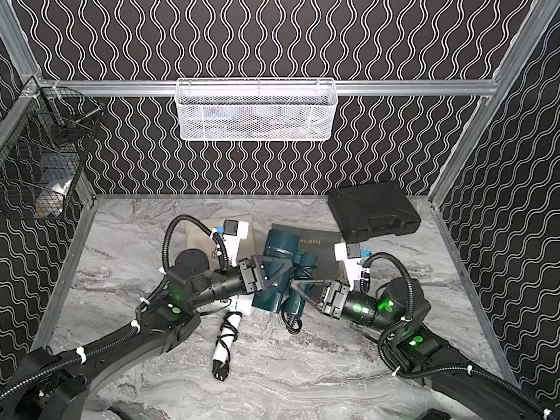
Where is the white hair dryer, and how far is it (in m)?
(220, 365), 0.860 m
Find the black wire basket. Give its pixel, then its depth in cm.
(46, 141), 102.0 cm
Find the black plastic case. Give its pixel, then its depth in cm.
(368, 210), 111.8 cm
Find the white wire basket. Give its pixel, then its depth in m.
(197, 118), 0.886 m
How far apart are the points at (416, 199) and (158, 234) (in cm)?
86.6
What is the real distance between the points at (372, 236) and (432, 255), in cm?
18.7
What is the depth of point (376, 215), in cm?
110.3
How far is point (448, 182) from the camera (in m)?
1.189
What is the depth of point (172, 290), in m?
0.623
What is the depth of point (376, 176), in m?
1.210
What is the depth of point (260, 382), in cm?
85.8
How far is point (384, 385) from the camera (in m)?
0.851
